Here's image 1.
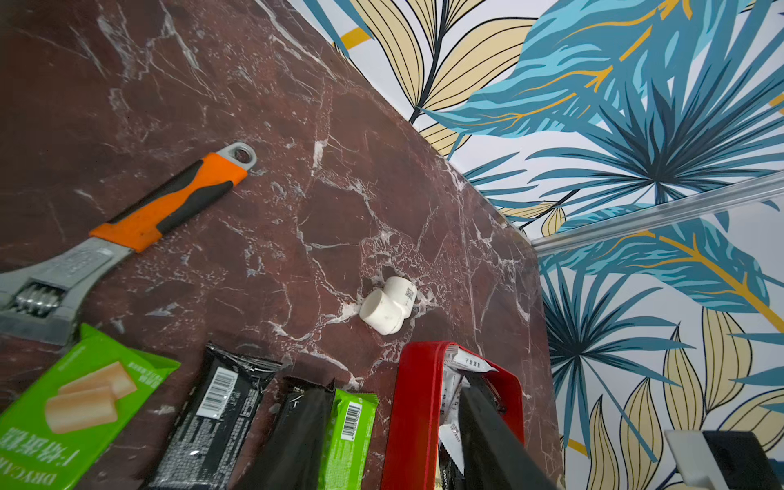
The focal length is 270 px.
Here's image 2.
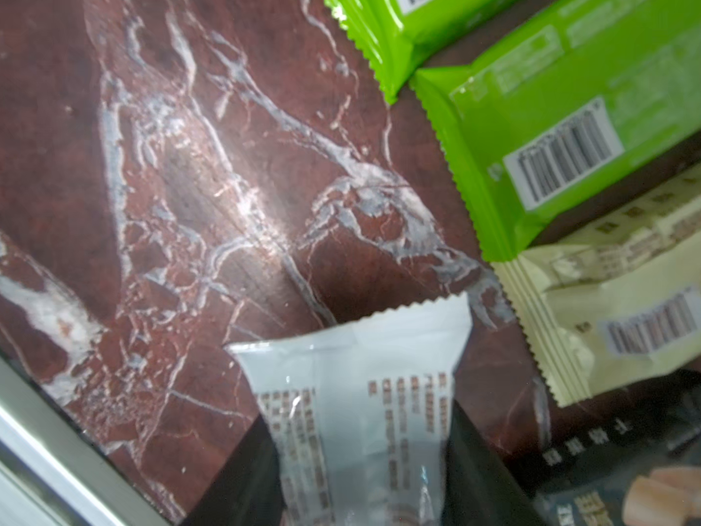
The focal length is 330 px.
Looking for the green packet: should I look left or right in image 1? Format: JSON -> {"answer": "left"}
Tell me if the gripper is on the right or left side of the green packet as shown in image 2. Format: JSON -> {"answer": "left"}
